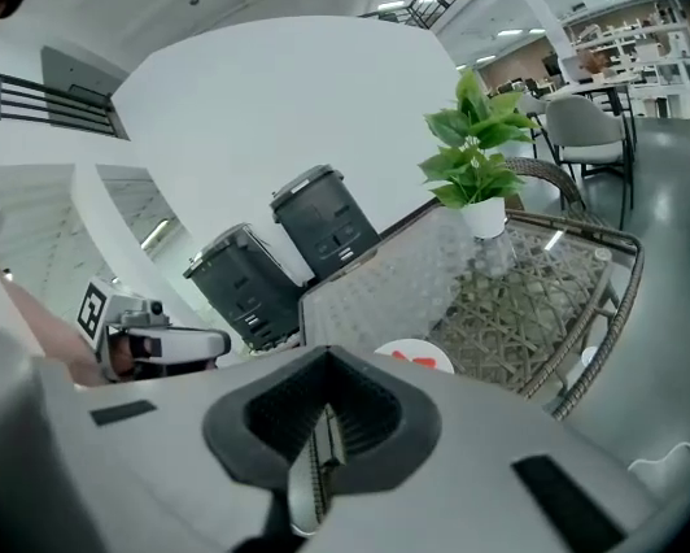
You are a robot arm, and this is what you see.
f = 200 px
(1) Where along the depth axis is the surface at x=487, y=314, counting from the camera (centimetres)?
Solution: 28.7
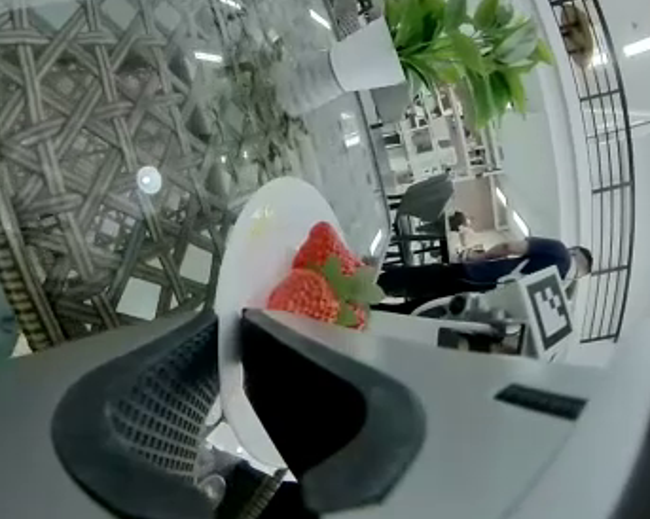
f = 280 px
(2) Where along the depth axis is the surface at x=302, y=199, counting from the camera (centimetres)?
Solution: 14.6
